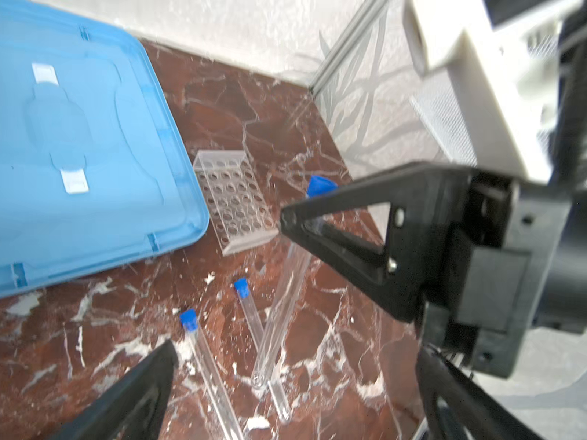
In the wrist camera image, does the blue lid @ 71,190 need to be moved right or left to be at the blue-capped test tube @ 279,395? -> right
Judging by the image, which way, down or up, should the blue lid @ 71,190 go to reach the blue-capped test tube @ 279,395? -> down
